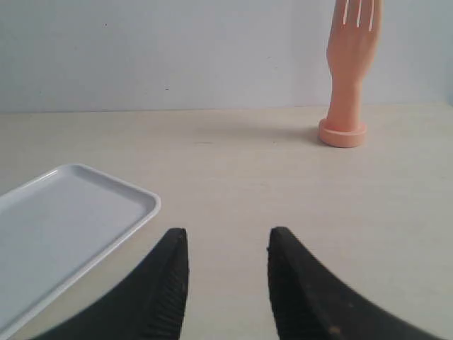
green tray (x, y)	No green tray in view.
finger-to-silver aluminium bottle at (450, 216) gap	Not found.
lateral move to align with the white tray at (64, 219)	Left by 190 millimetres.
